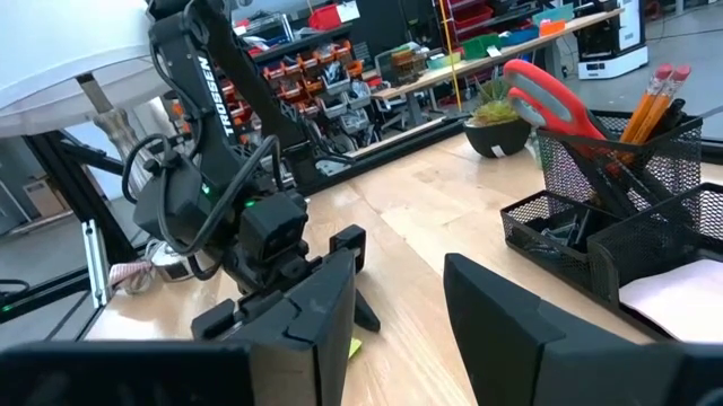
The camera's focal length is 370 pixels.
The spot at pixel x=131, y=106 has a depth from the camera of 525 mm.
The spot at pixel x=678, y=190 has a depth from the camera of 283 mm.
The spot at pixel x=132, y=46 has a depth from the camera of 425 mm.
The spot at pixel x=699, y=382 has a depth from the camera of 36 mm.
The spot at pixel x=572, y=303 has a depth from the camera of 286 mm.
